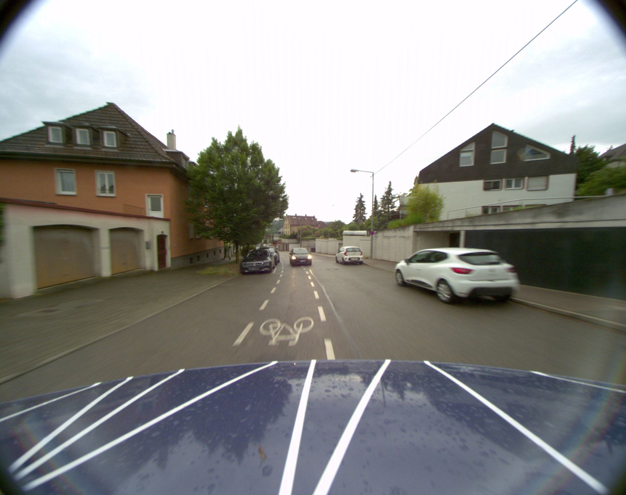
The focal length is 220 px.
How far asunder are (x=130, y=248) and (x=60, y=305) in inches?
213

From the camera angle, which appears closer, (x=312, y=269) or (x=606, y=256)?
(x=606, y=256)

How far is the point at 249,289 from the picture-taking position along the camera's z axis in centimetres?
899

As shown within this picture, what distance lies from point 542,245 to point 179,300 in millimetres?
12193

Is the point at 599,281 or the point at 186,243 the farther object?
the point at 186,243

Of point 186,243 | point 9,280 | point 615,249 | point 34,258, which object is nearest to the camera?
point 615,249

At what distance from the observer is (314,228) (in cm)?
7467

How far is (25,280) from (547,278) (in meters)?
16.1

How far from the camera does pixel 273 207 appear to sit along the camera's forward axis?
1553 centimetres

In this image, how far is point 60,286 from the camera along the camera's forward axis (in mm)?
7651

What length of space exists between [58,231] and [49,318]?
160 inches

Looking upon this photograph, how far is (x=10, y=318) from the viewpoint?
526cm

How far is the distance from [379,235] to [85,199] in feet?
69.9

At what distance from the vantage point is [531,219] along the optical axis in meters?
7.61

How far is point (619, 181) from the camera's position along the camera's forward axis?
1716 cm

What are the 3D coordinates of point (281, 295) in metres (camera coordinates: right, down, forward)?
(-1.16, 1.60, 7.75)

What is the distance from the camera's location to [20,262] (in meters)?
6.37

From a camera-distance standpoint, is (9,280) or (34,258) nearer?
(9,280)

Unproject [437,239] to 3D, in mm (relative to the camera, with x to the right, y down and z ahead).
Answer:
(8349, -709, 14918)

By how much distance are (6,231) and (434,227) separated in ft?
56.2

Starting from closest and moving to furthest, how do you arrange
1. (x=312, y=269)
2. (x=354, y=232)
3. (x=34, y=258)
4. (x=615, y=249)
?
1. (x=615, y=249)
2. (x=34, y=258)
3. (x=312, y=269)
4. (x=354, y=232)

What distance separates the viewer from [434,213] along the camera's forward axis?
17527 mm

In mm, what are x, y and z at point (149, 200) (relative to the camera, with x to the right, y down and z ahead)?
(-10197, -3075, 13622)
